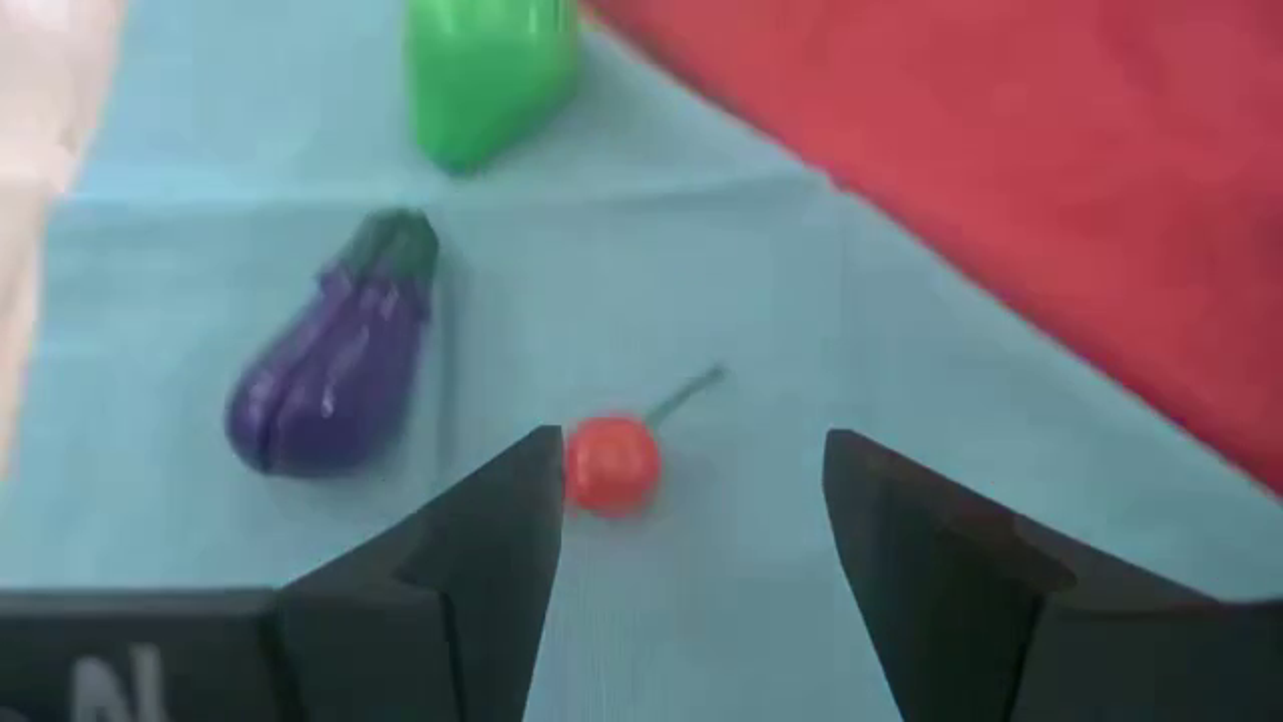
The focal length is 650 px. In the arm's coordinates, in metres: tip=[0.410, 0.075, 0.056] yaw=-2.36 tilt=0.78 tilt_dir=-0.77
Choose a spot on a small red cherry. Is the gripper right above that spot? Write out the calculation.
Small red cherry: pixel (612, 464)
Going straight down, the gripper lands at: (686, 529)
Offset right in the picture: about -0.018 m
Offset up in the picture: about 0.011 m
Picture right, in the arm's axes = (cos(yaw), sin(yaw)) = (cos(-2.36), sin(-2.36)) = (-0.710, -0.704)
Picture up, in the arm's axes = (-sin(yaw), cos(yaw)) = (0.704, -0.710)
Move = offset right * picture right + offset up * picture up = -0.018 * (-0.710, -0.704) + 0.011 * (0.704, -0.710) = (0.021, 0.005) m
New position = tip + move = (0.410, 0.075) + (0.021, 0.005) = (0.431, 0.080) m
Distance to move = sqrt(0.021^2 + 0.005^2) = 0.022 m
Lined up (within 0.02 m)? 0.022 >= 0.02, so no
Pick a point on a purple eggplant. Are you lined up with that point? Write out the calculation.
Purple eggplant: pixel (337, 353)
Going straight down, the gripper lands at: (686, 529)
Offset right in the picture: about -0.081 m
Offset up in the picture: about 0.034 m
Picture right, in the arm's axes = (cos(yaw), sin(yaw)) = (cos(-2.36), sin(-2.36)) = (-0.710, -0.704)
Picture up, in the arm's axes = (-sin(yaw), cos(yaw)) = (0.704, -0.710)
Move = offset right * picture right + offset up * picture up = -0.081 * (-0.710, -0.704) + 0.034 * (0.704, -0.710) = (0.081, 0.033) m
New position = tip + move = (0.410, 0.075) + (0.081, 0.033) = (0.491, 0.108) m
Distance to move = sqrt(0.081^2 + 0.033^2) = 0.087 m
Lined up (within 0.02 m)? 0.087 >= 0.02, so no
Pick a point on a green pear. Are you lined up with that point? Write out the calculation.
Green pear: pixel (488, 71)
Going straight down, the gripper lands at: (686, 529)
Offset right in the picture: about -0.054 m
Offset up in the picture: about 0.117 m
Picture right, in the arm's axes = (cos(yaw), sin(yaw)) = (cos(-2.36), sin(-2.36)) = (-0.710, -0.704)
Picture up, in the arm's axes = (-sin(yaw), cos(yaw)) = (0.704, -0.710)
Move = offset right * picture right + offset up * picture up = -0.054 * (-0.710, -0.704) + 0.117 * (0.704, -0.710) = (0.121, -0.045) m
New position = tip + move = (0.410, 0.075) + (0.121, -0.045) = (0.531, 0.030) m
Distance to move = sqrt(0.121^2 + (-0.045)^2) = 0.129 m
Lined up (within 0.02 m)? 0.129 >= 0.02, so no
